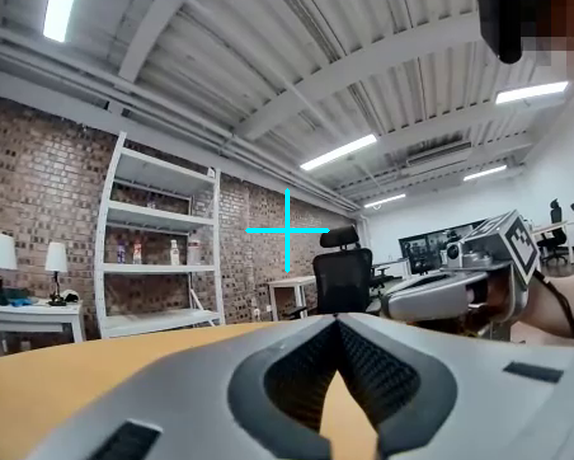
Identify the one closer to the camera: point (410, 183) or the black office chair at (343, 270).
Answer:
black office chair at (343, 270)
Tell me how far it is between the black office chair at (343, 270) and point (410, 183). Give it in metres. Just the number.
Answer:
4.35
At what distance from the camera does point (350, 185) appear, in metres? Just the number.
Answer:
4.76
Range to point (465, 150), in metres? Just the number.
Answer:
2.62
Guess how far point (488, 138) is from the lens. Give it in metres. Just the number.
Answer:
2.37
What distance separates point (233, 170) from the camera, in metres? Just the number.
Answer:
2.91
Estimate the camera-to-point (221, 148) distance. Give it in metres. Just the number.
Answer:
2.46
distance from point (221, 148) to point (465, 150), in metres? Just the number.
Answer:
4.50
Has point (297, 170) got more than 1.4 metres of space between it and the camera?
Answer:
yes
